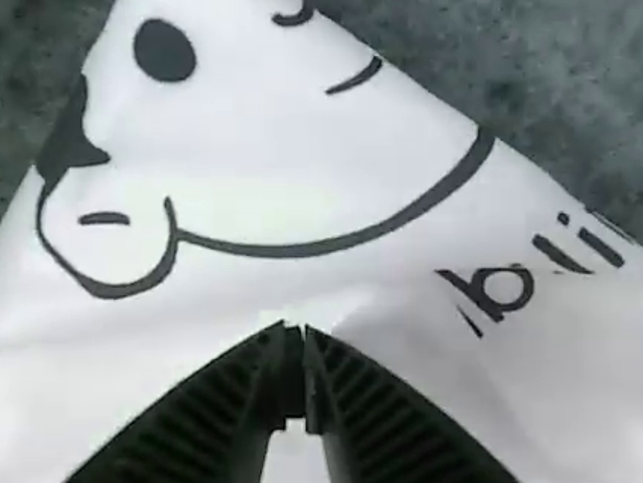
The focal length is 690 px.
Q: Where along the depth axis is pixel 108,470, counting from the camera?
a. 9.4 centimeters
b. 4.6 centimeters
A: a.
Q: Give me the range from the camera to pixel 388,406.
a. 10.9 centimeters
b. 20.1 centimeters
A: a.
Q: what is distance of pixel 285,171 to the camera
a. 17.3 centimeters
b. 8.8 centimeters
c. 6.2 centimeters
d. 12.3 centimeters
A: d.
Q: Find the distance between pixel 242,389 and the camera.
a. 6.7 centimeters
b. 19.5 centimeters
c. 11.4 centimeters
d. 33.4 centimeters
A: c.
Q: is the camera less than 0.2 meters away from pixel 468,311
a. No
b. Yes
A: b.
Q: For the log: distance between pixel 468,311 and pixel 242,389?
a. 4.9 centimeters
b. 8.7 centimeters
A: a.
